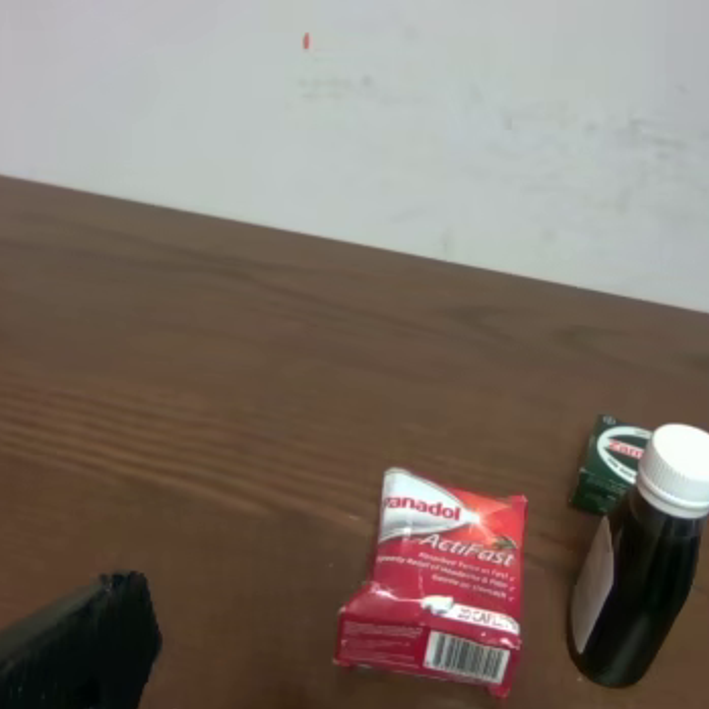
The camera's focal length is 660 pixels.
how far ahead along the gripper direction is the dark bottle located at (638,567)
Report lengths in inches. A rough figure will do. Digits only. 4
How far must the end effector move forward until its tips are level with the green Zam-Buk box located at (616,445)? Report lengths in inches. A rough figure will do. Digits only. 10
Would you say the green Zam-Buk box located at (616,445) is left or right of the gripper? right
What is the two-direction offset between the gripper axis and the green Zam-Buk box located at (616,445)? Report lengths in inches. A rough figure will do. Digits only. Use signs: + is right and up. 4, -5
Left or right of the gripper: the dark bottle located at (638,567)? right
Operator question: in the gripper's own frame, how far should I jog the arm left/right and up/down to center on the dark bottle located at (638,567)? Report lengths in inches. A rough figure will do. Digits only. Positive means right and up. 3, -4
